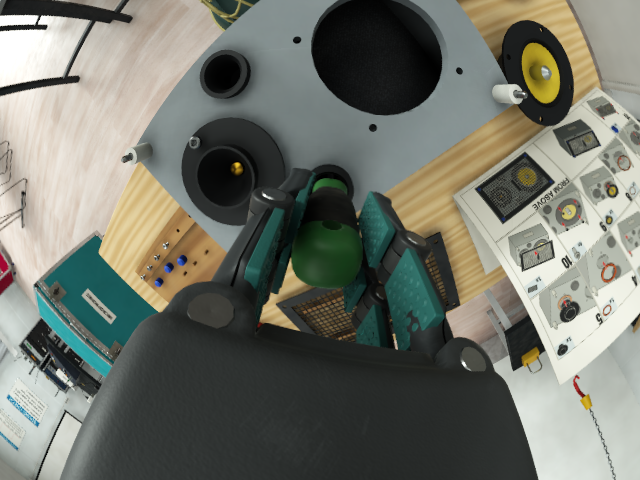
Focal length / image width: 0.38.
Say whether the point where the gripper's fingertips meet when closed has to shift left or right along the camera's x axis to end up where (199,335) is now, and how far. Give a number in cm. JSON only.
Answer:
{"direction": "left", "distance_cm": 2.2}

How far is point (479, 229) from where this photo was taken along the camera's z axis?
28.1 centimetres

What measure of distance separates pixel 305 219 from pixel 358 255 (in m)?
0.031

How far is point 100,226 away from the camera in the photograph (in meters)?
1.351

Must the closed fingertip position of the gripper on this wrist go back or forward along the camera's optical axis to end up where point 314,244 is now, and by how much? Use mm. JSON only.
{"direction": "back", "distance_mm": 30}

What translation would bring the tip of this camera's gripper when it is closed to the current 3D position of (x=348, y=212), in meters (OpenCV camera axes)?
(0.010, -0.011, -0.005)

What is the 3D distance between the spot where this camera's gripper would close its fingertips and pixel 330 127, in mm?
94

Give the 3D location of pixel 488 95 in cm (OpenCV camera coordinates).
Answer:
(14.1, -12.1, 14.6)

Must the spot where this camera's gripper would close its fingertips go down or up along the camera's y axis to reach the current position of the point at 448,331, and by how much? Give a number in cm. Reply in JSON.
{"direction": "down", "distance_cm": 2.8}

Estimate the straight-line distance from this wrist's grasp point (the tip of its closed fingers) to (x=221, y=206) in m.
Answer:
0.107

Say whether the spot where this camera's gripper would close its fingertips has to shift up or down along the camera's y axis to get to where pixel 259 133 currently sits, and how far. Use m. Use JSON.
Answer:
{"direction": "up", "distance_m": 0.078}

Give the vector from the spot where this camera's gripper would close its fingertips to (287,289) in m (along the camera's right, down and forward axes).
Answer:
(-0.062, 0.090, 0.297)

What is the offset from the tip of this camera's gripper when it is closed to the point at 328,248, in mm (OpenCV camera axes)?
(-1, 6, -30)

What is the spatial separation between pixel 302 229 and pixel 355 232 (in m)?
0.023

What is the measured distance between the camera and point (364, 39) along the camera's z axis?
0.675 ft

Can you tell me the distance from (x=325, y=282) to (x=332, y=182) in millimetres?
90

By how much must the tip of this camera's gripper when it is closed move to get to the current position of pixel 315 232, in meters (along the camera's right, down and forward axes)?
(-0.006, 0.000, -0.028)

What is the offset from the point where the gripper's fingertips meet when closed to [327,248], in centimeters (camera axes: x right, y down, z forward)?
(-0.2, 0.6, -3.0)

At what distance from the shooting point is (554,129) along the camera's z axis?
0.766ft

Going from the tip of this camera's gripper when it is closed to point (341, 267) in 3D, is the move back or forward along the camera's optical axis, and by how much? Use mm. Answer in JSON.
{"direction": "back", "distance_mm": 27}
